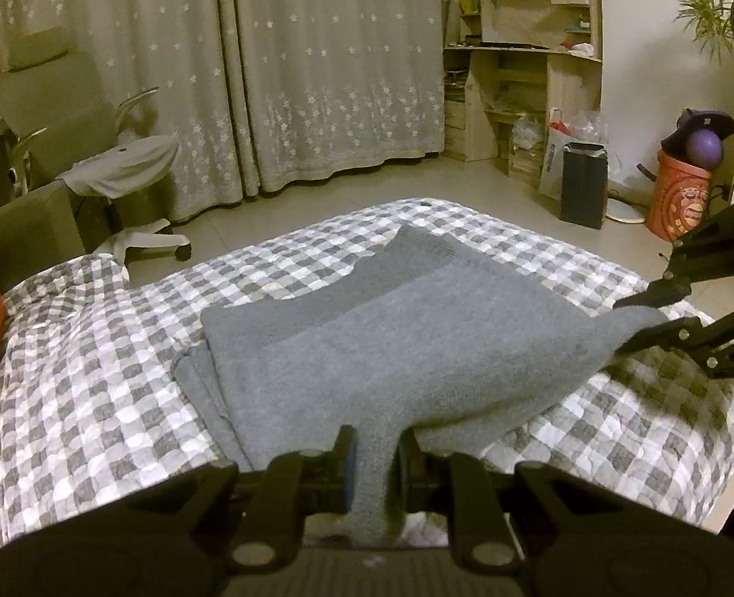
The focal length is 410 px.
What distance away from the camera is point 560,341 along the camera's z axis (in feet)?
0.706

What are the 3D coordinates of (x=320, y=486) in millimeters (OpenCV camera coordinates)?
(-11, 43, 87)

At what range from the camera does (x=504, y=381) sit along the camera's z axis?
18.9 centimetres

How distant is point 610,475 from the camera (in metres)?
0.199

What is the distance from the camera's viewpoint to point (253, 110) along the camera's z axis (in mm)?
1730

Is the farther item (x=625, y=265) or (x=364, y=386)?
(x=625, y=265)

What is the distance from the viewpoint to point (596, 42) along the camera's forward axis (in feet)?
4.928

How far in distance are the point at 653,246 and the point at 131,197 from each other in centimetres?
221.8

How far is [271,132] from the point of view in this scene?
183.0cm

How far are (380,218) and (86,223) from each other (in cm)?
139.9

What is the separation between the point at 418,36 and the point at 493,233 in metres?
2.056

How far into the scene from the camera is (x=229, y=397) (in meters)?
0.248

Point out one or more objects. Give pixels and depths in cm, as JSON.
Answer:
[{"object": "office chair", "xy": [120, 171], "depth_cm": 111.1}, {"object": "starred curtains", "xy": [268, 73], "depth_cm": 169.2}, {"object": "grey garment", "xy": [404, 347], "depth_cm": 28.0}, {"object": "checked bedspread", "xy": [103, 391], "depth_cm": 28.0}]

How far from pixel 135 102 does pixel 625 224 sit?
7.120ft

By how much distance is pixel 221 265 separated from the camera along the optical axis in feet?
1.534

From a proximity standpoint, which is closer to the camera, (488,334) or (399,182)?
(488,334)

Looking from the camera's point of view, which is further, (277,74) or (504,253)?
(277,74)

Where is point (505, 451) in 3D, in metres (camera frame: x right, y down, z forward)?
(0.084, 0.092, 0.226)
